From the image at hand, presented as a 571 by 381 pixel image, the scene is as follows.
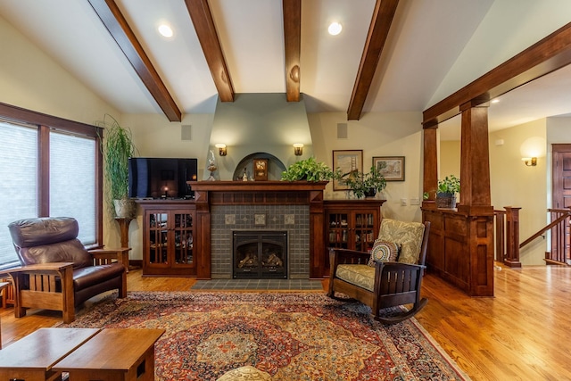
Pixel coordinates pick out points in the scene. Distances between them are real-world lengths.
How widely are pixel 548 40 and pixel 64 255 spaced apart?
548cm

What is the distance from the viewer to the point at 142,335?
1.94 m

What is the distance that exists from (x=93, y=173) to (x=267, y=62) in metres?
3.34

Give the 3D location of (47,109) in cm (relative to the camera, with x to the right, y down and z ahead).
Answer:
(-319, -109, 388)

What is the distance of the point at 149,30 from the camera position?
363 cm

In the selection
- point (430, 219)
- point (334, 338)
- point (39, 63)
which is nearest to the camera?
point (334, 338)

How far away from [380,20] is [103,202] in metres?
4.92

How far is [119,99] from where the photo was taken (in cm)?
480

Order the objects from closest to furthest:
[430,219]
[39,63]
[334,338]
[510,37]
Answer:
[334,338]
[510,37]
[39,63]
[430,219]

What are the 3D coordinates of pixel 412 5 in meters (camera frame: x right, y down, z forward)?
(1.45, -2.11, 3.30)

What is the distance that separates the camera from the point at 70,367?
1.59 metres

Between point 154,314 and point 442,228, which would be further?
point 442,228

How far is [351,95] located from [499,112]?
2789 mm

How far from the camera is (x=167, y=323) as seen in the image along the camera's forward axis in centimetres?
291

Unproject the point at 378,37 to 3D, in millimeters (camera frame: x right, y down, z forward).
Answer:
(1133, -1865, 3512)

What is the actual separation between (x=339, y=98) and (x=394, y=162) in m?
1.50

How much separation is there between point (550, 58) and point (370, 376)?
10.3 ft

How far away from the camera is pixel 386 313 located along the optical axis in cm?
315

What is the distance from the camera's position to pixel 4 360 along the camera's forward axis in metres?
1.65

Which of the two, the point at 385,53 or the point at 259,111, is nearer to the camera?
the point at 385,53

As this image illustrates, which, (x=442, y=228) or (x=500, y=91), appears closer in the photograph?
(x=500, y=91)

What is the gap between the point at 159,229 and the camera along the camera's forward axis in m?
4.62

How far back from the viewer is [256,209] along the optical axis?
14.4 feet
